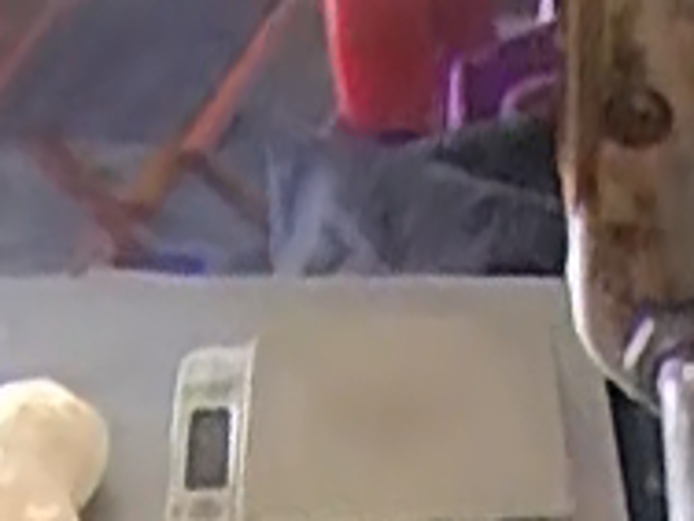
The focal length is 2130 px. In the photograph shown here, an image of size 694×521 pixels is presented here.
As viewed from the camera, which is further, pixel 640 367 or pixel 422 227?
pixel 422 227

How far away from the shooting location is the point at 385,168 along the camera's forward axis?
0.834 meters

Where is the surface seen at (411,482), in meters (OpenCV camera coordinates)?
(0.019, 0.067, 0.639)

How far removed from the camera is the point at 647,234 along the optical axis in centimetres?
29.9

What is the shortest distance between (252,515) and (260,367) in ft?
0.256

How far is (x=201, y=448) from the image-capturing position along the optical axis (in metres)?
0.664

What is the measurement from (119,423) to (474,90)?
385 mm

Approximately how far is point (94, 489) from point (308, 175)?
21.9cm

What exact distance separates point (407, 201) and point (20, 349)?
6.25 inches

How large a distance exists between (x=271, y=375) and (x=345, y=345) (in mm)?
30

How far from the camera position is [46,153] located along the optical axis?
6.845ft

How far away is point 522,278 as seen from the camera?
734 mm

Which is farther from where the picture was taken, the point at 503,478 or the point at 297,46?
the point at 297,46

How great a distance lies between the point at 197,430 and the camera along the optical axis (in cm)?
67.3

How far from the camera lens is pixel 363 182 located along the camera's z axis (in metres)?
0.827

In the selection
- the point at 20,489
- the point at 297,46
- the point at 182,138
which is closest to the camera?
the point at 20,489

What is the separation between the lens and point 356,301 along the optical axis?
0.749 meters

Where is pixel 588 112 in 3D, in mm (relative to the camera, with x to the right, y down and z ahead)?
(32, -20, 284)

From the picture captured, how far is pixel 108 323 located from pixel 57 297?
0.097ft

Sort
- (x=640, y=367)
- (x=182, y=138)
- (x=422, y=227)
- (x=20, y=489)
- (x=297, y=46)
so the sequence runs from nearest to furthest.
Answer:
(x=640, y=367), (x=20, y=489), (x=422, y=227), (x=297, y=46), (x=182, y=138)

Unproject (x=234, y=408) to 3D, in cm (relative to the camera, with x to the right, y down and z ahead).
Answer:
(-3.6, 4.7, 68.0)

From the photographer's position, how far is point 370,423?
67.6 centimetres

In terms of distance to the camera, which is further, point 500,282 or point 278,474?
point 500,282
